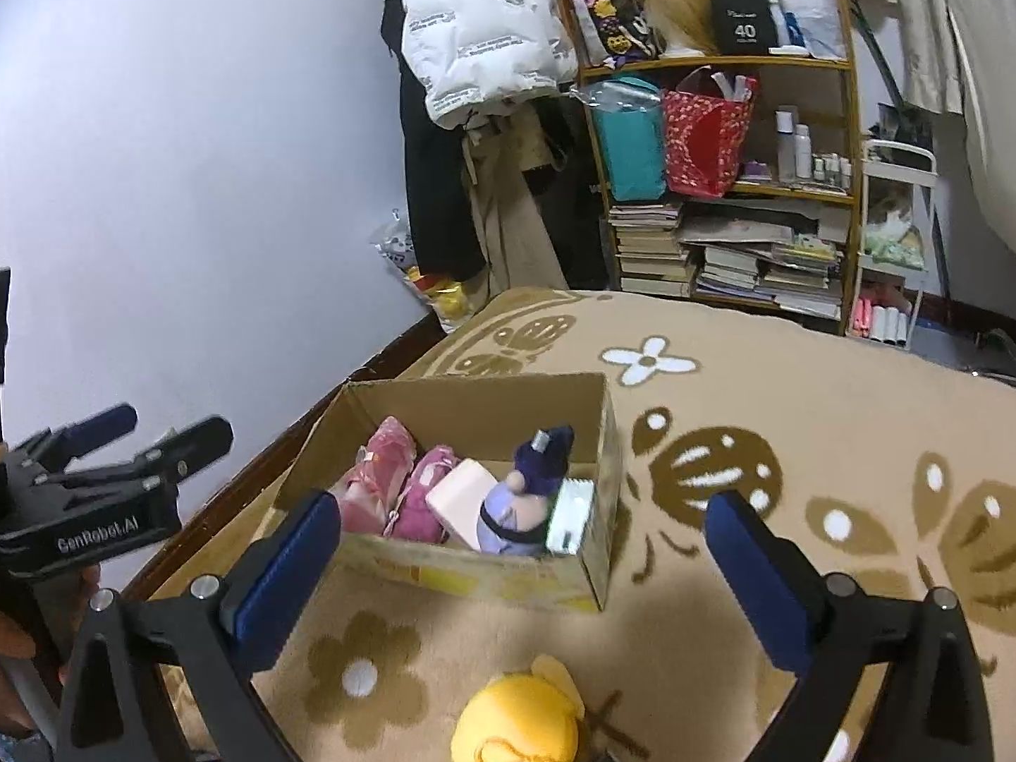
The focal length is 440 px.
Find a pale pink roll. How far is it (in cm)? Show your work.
Pixel: (461, 503)
Edges: (445, 528), (497, 480)
Apparent span = sqrt((497 - 445)**2 + (528 - 480)**2) = 71 px
Physical span ~ 5.4 cm
Distance from the camera = focal length * physical span / apparent span = 440 * 5.4 / 71 = 33.5 cm
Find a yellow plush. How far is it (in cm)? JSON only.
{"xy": [521, 736], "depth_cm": 18.6}
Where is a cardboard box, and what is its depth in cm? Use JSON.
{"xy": [606, 457], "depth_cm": 27.5}
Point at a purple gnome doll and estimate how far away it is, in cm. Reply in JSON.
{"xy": [531, 485], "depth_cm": 26.2}
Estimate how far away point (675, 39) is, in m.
0.79
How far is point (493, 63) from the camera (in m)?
0.72
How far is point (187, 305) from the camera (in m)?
0.87
